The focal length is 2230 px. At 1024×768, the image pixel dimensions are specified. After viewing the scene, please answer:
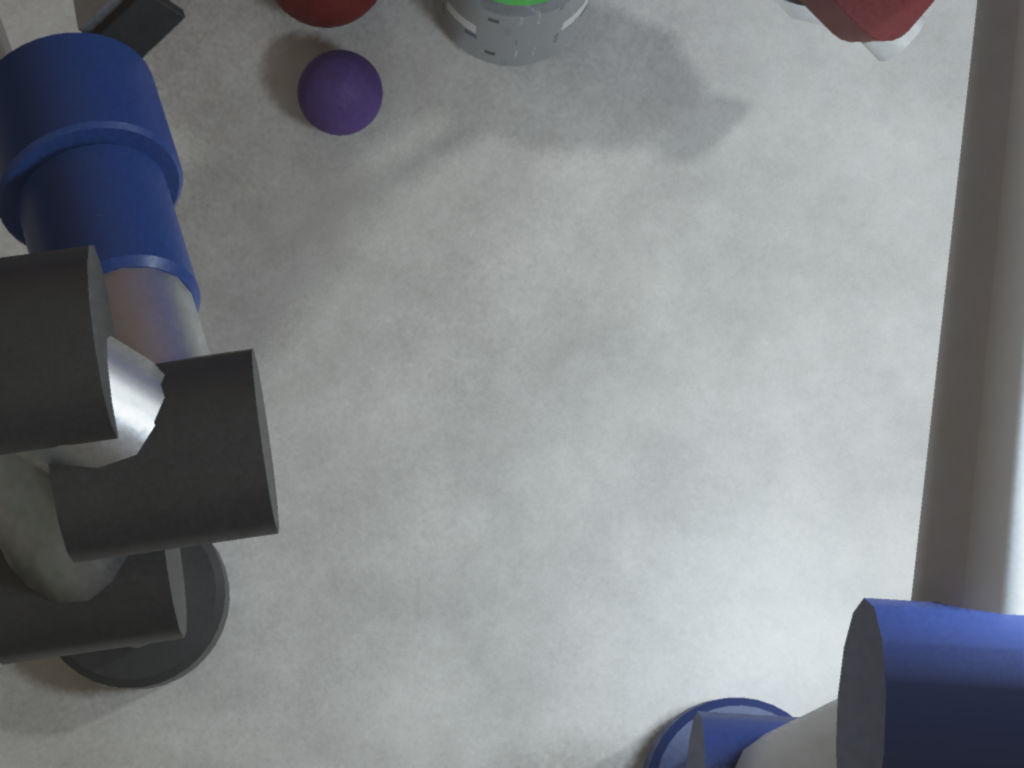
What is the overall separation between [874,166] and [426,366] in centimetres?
25.2

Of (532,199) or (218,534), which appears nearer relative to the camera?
(218,534)

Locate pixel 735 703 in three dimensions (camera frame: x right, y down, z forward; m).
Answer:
(0.107, 0.152, 1.063)

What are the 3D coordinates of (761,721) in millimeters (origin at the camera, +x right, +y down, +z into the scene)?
(104, 141, 933)

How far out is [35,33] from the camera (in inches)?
44.66

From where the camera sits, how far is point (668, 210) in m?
1.135

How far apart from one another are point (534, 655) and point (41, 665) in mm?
240

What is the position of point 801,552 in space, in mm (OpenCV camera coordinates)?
(144, 84, 1110)

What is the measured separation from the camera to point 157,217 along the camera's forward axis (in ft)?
2.789

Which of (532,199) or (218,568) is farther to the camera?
(532,199)

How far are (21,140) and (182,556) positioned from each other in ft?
0.874

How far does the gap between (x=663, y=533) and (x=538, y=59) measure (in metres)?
0.249

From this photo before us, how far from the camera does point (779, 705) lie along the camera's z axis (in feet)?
3.600

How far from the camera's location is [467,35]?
1111 millimetres

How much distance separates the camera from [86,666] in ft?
3.447

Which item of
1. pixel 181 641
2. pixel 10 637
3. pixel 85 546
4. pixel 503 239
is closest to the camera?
pixel 85 546

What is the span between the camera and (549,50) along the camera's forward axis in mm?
1126

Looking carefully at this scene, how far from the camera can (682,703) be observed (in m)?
1.095

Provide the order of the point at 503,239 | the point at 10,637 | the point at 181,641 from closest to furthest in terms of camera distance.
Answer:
the point at 10,637 → the point at 181,641 → the point at 503,239

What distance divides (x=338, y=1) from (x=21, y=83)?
24.9 centimetres

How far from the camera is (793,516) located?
3.650 feet

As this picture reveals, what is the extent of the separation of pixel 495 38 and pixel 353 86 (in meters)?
0.074

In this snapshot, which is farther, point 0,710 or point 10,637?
point 0,710
